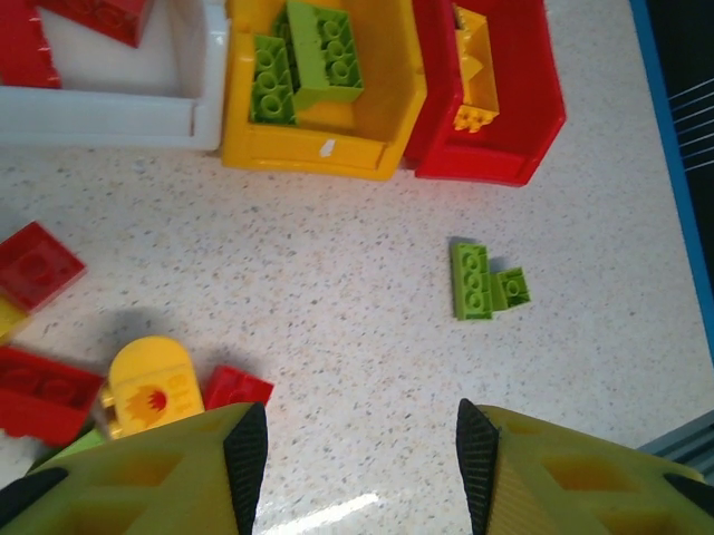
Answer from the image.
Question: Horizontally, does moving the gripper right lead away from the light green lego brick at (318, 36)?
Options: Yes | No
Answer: Yes

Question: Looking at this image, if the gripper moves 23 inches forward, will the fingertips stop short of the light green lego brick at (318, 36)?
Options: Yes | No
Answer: No

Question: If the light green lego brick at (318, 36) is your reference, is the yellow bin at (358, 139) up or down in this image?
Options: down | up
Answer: down

